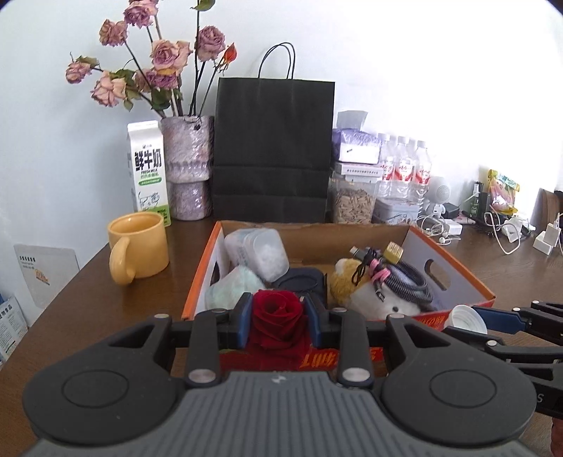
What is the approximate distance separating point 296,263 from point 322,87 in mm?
362

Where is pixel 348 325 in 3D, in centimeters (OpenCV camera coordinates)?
(2.5, 3.3, 8.9)

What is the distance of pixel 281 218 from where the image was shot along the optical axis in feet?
1.92

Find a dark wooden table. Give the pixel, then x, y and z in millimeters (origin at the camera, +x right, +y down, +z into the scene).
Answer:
(493, 260), at (483, 59, 448)

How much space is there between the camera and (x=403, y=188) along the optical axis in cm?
63.8

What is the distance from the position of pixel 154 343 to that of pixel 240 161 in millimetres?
508

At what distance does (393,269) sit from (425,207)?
49.4 cm

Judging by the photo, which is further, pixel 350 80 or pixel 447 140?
pixel 447 140

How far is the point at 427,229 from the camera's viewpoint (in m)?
0.59

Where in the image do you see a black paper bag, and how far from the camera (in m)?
(273, 148), 0.532 m

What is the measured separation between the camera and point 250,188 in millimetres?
563

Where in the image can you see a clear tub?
(260, 250)

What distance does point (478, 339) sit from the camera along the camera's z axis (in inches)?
5.16

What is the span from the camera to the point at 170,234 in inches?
19.91

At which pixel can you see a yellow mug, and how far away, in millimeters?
(139, 251), 336 millimeters

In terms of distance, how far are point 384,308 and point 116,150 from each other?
72.5cm

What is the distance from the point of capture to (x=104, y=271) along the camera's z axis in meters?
0.36

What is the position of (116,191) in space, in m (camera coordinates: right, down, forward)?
(-0.464, -0.124, 0.638)

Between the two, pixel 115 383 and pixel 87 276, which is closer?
pixel 115 383

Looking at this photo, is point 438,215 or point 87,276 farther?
point 438,215

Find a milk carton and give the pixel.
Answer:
[148,172]

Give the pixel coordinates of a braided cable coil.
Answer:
(401,278)

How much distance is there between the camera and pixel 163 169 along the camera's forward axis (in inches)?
19.64
